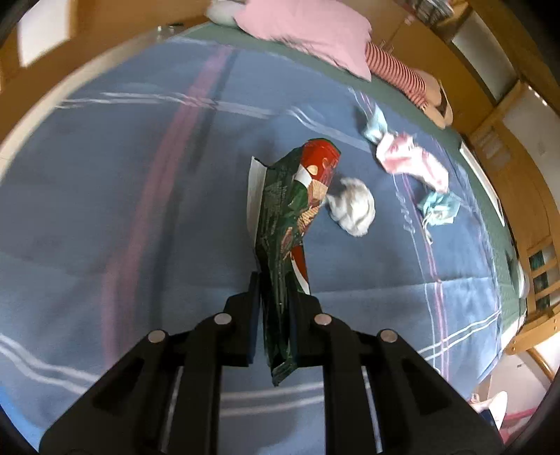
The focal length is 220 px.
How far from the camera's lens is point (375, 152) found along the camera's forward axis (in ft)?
0.977

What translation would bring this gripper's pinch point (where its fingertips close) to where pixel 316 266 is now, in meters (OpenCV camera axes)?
(0.037, -0.001, 0.041)

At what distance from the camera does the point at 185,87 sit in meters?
0.230

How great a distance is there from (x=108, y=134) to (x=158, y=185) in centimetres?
9.8

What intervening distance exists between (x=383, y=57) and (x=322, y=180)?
0.946 metres

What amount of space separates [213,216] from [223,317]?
0.324ft

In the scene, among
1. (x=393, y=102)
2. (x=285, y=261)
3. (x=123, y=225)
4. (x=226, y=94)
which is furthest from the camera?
(x=393, y=102)

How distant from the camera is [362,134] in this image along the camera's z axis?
0.310 meters

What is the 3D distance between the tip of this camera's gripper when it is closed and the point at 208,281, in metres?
0.044

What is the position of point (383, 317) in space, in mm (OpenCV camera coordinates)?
(105, 87, 170)

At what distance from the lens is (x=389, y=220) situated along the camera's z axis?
0.234 meters

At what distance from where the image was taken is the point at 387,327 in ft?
0.546

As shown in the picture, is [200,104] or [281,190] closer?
[281,190]

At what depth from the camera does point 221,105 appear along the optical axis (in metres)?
0.229

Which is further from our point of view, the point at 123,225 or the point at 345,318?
the point at 345,318

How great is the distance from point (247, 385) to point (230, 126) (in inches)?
9.43

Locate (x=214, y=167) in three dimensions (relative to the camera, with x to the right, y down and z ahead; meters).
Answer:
(-0.051, -0.052, 0.183)

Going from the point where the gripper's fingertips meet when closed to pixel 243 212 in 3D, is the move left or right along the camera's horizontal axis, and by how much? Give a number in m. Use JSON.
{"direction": "left", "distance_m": 0.023}

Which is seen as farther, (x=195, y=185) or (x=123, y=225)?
(x=195, y=185)

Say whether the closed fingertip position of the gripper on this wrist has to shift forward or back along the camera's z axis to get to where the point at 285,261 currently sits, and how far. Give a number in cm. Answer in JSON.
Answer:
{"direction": "back", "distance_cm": 2.6}

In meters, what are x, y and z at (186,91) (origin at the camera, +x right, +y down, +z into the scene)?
(-0.111, -0.176, 0.226)

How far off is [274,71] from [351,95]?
7.33 inches

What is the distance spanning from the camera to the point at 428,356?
163 millimetres

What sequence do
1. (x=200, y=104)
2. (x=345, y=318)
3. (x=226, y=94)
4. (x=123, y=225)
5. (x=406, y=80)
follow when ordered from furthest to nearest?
(x=406, y=80) > (x=226, y=94) > (x=200, y=104) > (x=345, y=318) > (x=123, y=225)

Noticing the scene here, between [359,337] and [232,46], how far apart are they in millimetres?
548

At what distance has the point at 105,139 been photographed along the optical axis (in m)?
0.158

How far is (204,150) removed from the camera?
0.189 m
